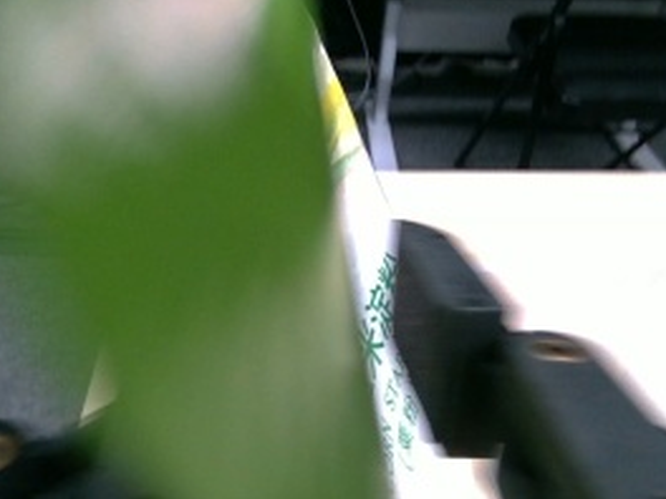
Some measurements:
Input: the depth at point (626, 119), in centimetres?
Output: 102.1 centimetres.
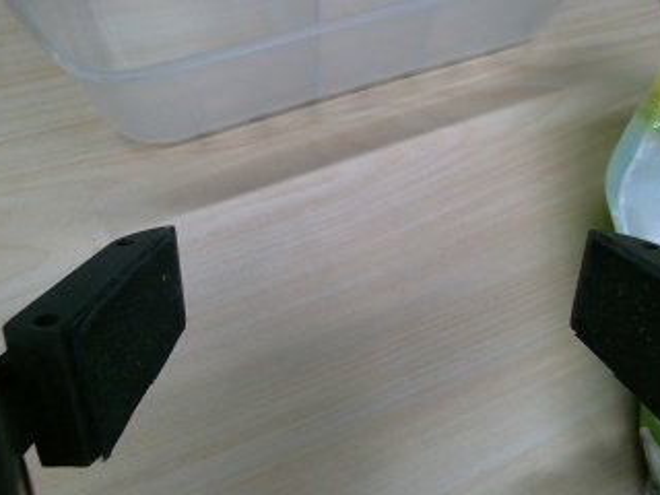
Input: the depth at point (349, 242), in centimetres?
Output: 18.0 centimetres.
